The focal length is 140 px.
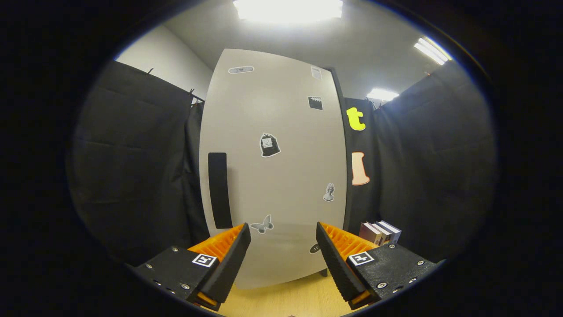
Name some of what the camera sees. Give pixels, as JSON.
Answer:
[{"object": "light wooden floor", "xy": [281, 299]}, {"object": "dark vertical handle", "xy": [219, 190]}, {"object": "tall pale cabinet door", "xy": [272, 167]}]

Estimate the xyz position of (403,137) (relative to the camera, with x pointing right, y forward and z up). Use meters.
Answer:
(1.180, 1.059, 0.311)

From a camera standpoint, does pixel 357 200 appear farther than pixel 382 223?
Yes

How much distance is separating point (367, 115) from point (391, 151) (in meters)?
0.699

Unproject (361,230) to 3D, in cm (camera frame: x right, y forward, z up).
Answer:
(41.3, 62.8, -41.6)

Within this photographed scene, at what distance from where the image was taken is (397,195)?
1.008 metres

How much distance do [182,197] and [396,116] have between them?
220.0 centimetres

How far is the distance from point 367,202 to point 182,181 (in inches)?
64.36

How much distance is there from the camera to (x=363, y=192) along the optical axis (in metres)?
1.252

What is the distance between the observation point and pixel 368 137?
1.476 m

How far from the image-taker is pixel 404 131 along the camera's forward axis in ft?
3.429

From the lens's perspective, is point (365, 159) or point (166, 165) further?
point (365, 159)

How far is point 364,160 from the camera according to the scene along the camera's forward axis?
4.505 feet

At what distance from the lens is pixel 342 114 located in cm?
41.7

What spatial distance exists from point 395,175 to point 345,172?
3.694ft

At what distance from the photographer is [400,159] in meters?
1.077

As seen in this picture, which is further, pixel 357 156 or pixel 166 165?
pixel 357 156

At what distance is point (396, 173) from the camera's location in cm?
109.2
